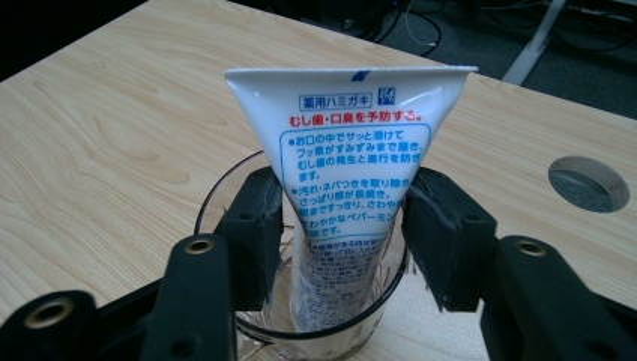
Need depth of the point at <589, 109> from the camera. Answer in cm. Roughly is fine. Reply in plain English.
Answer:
In camera coordinates, the point at <589, 109> has a depth of 27cm.
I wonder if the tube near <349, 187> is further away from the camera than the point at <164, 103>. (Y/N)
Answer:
N.
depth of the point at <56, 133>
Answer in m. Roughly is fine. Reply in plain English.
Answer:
The point at <56, 133> lies at roughly 0.31m from the camera.
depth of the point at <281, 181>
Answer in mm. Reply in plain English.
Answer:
From the lens, the point at <281, 181> is about 86mm away.
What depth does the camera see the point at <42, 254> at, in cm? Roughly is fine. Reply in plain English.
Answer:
The estimated depth of the point at <42, 254> from the camera is 23cm.
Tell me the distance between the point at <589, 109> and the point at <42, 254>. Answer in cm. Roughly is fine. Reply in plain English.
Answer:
In the real scene, the point at <589, 109> and the point at <42, 254> are separated by 44cm, point to point.
